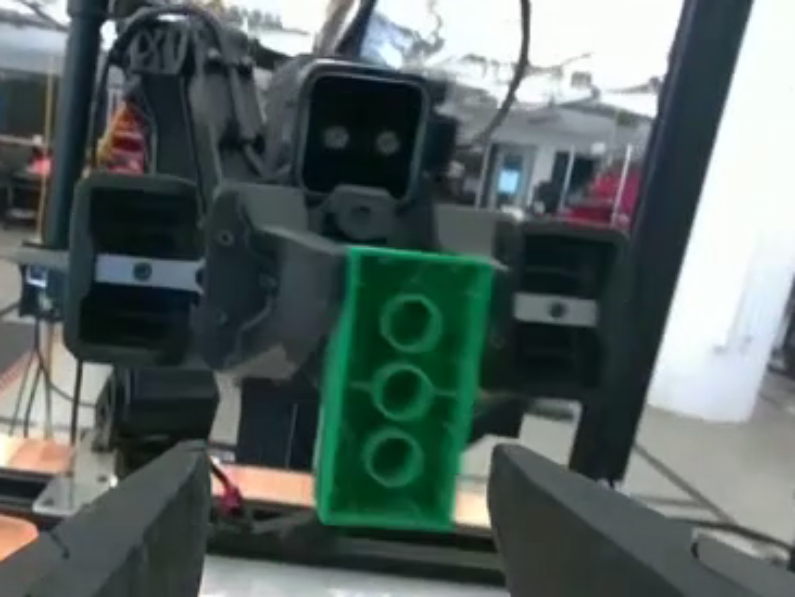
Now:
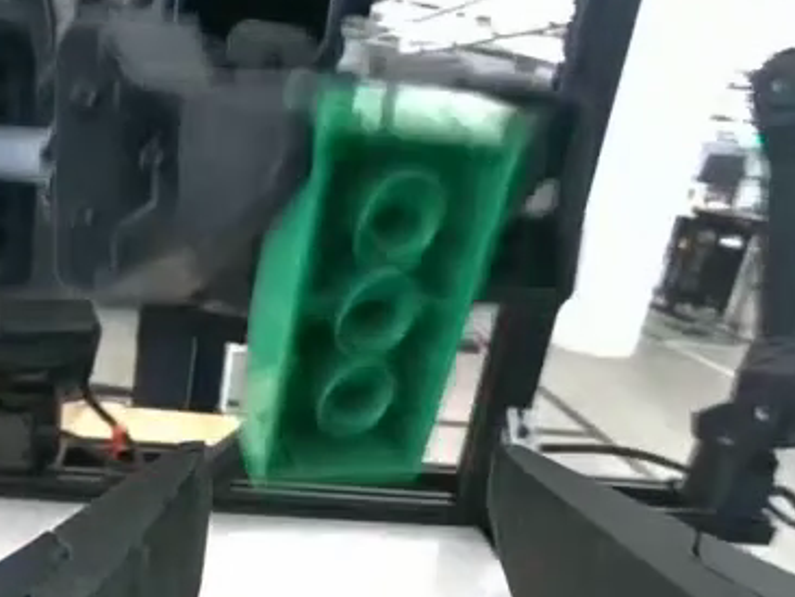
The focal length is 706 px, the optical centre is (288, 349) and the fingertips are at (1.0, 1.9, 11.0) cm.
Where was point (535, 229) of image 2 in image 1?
[582, 337]
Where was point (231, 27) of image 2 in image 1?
[333, 188]
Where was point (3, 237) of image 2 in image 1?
[168, 330]
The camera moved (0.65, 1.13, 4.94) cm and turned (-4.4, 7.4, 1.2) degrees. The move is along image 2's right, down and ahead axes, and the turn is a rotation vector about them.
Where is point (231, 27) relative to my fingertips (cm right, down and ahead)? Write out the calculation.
Same point in image 1: (333, 188)
Lens distortion: small
Without the rotation = (333, 188) rotated by (4.4, -7.4, -1.2) degrees = (238, 130)
Parallax in y = 130 − 27 = 103 px
Pixels from centre = 130 − 349 = -219 px
Depth = (focal length × move down − pixels from centre × move ahead) ÷ parallax = (706 × 1.13 − (-219) × 4.94) ÷ 103 = (797.78 − (-1081.86)) ÷ 103 = 1879.64 ÷ 103 = 18.2 cm
Right of the camera = (x − centre x) × depth ÷ focal length = (231 − 288) × 18.2 ÷ 706 = -1.5 cm
Down from the camera = (y − centre y) × depth ÷ focal length = (27 − 349) × 18.2 ÷ 706 = -8.3 cm
Offset = (right, down, depth) − fingertips = (-1.5, -8.3, 18.2) − (1.0, 1.9, 11.0) = (-2.5, -10.2, 7.2) cm
Between the fingers? no
